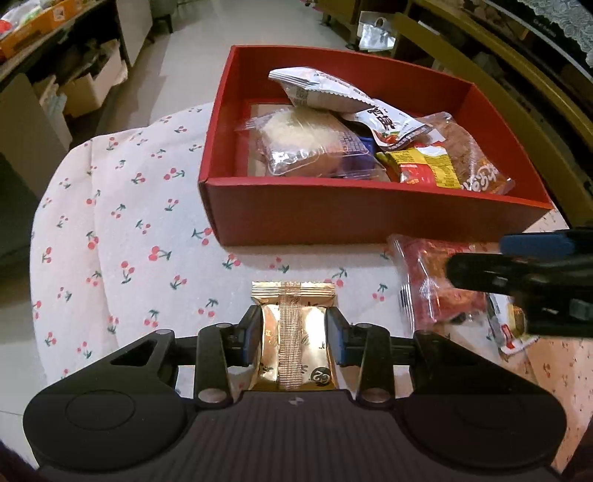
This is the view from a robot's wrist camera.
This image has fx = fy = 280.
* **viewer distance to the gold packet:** 144 mm
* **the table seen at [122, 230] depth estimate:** 190 mm
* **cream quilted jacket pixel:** not in view
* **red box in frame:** yes
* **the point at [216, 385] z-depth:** 64 mm
